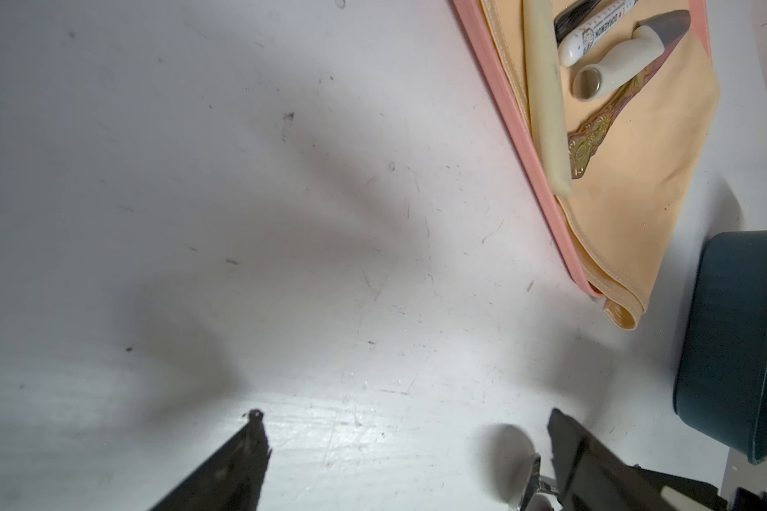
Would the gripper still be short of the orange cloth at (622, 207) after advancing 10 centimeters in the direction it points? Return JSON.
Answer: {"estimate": true}
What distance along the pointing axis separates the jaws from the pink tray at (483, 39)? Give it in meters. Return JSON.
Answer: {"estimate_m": 0.110}
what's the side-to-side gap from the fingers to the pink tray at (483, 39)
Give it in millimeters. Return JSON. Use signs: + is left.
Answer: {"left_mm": -35}
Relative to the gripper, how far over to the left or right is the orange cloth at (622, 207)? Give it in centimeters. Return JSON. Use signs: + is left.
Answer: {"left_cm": -16.1}
